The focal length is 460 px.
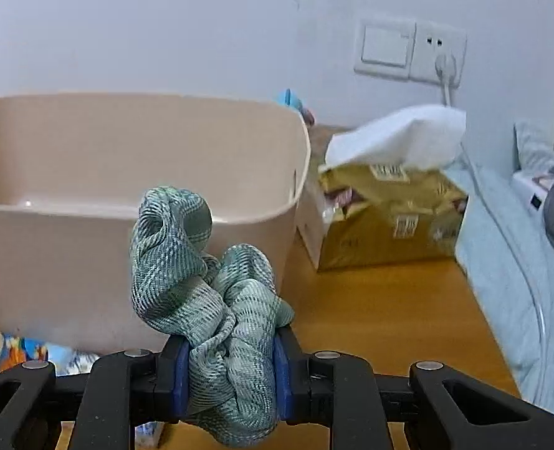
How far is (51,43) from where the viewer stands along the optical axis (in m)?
0.612

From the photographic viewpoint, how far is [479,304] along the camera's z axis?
0.360 meters

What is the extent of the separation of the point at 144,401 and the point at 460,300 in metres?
0.327

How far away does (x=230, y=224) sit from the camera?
0.207 m

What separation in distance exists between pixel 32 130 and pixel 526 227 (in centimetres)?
50.3

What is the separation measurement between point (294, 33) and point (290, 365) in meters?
0.610

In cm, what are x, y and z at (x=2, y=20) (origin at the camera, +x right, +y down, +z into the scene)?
(-41.9, -32.2, 58.2)

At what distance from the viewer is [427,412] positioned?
79mm

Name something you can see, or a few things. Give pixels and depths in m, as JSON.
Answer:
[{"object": "bed", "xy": [549, 319], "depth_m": 0.392}, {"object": "crumpled green checked cloth", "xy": [212, 288], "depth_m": 0.138}, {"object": "tissue pack", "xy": [7, 350], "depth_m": 0.245}, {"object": "gold tissue box", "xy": [387, 219], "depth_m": 0.364}]

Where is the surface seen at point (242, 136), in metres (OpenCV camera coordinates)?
(-0.028, -0.075, 0.389)

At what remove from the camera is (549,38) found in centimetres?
63.3

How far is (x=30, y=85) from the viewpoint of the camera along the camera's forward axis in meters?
0.642

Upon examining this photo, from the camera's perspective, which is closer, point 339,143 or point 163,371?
point 163,371

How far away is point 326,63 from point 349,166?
1.085 ft

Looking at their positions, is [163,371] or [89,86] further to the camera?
[89,86]

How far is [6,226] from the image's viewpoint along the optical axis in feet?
0.667

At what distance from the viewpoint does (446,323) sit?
339mm

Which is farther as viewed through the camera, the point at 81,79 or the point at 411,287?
the point at 81,79
